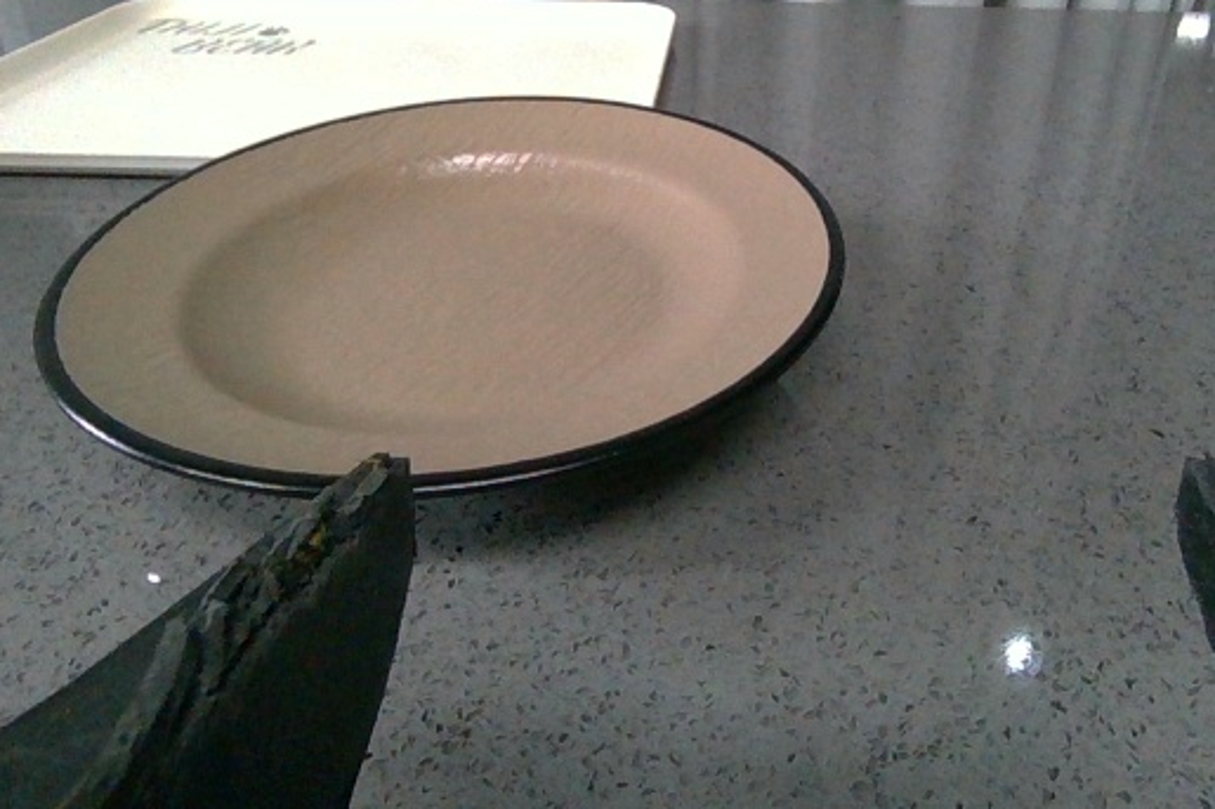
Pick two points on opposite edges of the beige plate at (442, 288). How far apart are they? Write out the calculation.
Physical size ≈ 21.2 cm
Edge pixels: (37, 365), (838, 232)
Apparent size = √((838 − 37)² + (365 − 232)²) = 812 px
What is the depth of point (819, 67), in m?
0.581
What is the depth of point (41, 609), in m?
0.221
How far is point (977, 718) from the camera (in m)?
0.197
